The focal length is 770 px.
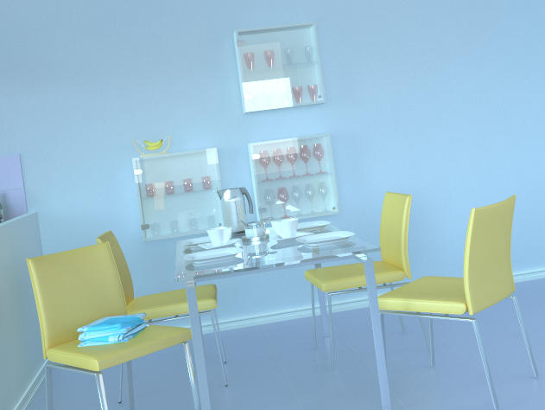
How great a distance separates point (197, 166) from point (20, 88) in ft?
3.42

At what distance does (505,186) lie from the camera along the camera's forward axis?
4517 millimetres

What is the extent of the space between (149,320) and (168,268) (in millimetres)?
988

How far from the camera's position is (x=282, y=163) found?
419cm

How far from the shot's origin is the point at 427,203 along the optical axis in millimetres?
4468

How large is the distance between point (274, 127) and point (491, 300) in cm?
195

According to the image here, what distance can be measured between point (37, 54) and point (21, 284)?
4.24ft

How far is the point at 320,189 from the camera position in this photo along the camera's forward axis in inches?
166

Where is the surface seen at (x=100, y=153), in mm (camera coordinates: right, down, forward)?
(-941, -283, 4231)

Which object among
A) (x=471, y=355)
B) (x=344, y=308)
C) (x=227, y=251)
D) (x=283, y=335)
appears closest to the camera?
(x=227, y=251)

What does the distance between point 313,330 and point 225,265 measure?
1072 millimetres

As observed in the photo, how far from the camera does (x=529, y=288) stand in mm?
4353

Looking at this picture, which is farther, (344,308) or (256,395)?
(344,308)

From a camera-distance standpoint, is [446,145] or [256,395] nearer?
[256,395]

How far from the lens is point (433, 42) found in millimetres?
4407

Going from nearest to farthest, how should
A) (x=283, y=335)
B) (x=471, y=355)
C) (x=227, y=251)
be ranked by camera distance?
(x=227, y=251)
(x=471, y=355)
(x=283, y=335)

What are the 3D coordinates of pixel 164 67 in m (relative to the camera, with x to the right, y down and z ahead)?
(-0.60, -0.76, 4.24)

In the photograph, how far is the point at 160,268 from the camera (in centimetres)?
431

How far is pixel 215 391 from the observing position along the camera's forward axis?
330cm

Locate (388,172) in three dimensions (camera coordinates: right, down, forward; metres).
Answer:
(0.67, -0.19, 4.43)

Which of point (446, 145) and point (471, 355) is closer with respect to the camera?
point (471, 355)

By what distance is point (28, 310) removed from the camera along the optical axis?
371 cm

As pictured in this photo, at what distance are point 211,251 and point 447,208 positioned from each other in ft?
6.18
